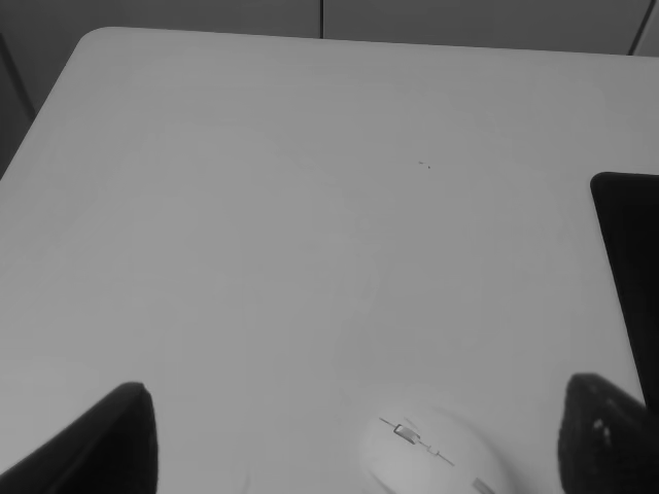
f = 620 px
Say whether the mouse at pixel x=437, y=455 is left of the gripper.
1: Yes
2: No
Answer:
2: No
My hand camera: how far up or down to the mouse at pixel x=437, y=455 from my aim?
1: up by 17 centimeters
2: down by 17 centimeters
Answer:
2: down by 17 centimeters
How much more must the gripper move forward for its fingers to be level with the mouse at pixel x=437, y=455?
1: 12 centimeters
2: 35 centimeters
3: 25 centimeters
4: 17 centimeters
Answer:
4: 17 centimeters
